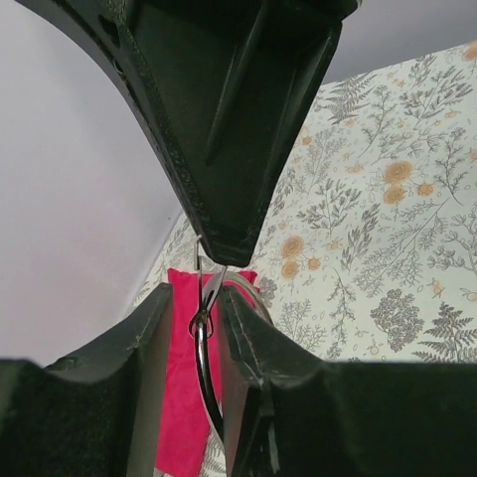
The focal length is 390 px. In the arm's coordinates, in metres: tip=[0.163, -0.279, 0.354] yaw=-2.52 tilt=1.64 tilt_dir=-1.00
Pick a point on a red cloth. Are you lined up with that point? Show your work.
Red cloth: pixel (184, 426)
Where the gripper would land if it went straight down: (437, 475)
Offset right in the image ≈ -0.286 m
Offset up in the image ≈ 0.102 m
Image right, in the arm's axes = (cos(yaw), sin(yaw)) = (cos(-2.52), sin(-2.52)) = (-0.813, -0.582)
Image up, in the arm's axes = (-sin(yaw), cos(yaw)) = (0.582, -0.813)
Move = offset right · image right + offset up · image up = -0.286 · (-0.813, -0.582) + 0.102 · (0.582, -0.813) = (0.292, 0.084) m
Goal = tip + move = (0.163, -0.279) + (0.292, 0.084) = (0.455, -0.195) m
Distance to move = √(0.292² + 0.084²) = 0.304 m
Lined up (within 0.02 m)? 0.304 ≥ 0.02, so no
